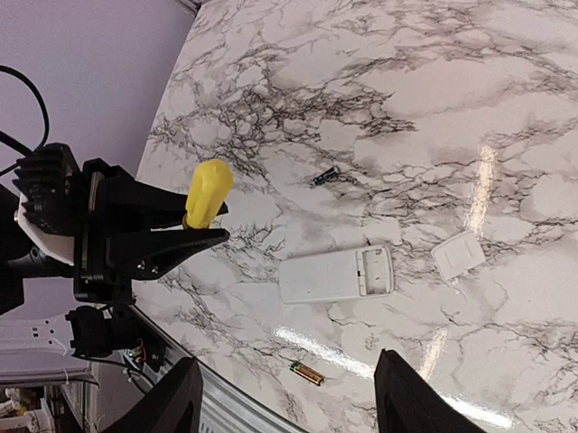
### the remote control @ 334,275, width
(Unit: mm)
52 millimeters.

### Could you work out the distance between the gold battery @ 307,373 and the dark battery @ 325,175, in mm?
234 millimeters.

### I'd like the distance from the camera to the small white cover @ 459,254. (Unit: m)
0.27 meters.

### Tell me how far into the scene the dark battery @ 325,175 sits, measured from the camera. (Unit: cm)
36 centimeters.

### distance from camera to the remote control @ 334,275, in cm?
32 centimeters.

